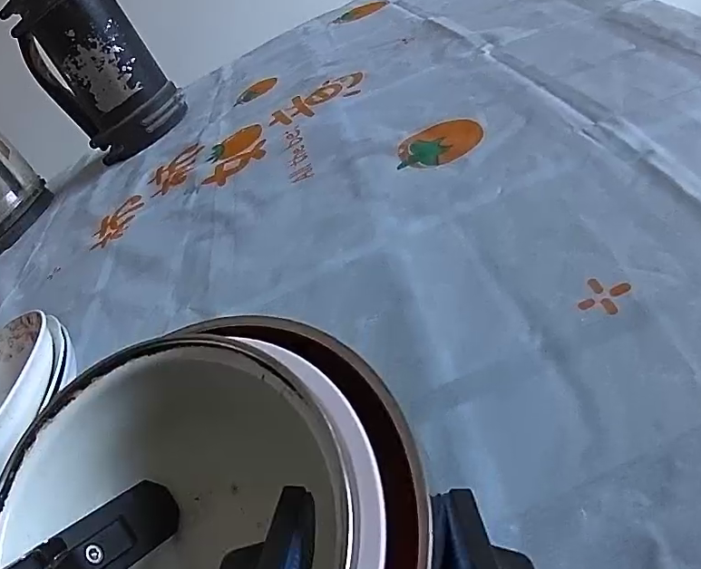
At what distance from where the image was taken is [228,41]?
1.786 m

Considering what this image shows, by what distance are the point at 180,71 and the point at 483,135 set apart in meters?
1.789

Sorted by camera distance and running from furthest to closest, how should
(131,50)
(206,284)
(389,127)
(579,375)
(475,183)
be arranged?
(131,50) > (389,127) > (206,284) > (475,183) > (579,375)

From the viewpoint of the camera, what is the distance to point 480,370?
19.1cm

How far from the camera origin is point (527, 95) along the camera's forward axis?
1.090 ft

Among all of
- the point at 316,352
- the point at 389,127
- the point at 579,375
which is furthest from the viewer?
the point at 389,127

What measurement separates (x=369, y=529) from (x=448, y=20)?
0.544m

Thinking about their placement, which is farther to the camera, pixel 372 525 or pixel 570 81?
pixel 570 81

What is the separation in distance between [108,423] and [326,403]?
74 millimetres

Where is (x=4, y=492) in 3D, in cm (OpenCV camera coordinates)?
(-9.9, 5.5, 12.8)

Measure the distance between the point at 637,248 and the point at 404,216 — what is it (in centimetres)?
12.0

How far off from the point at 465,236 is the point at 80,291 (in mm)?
313

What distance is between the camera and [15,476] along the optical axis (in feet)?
0.430

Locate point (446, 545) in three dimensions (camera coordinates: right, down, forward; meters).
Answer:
(0.018, 0.049, 0.095)

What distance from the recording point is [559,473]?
150mm

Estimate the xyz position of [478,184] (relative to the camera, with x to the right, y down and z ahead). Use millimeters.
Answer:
(64, -52, 277)

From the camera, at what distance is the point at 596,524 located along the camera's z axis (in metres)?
0.133

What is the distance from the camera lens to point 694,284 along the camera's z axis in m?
0.176

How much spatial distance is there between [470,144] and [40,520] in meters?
0.281

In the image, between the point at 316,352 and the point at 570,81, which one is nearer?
the point at 316,352

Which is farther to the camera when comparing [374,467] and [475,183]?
[475,183]

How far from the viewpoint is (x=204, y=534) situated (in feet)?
0.472

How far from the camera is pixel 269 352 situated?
12.9cm
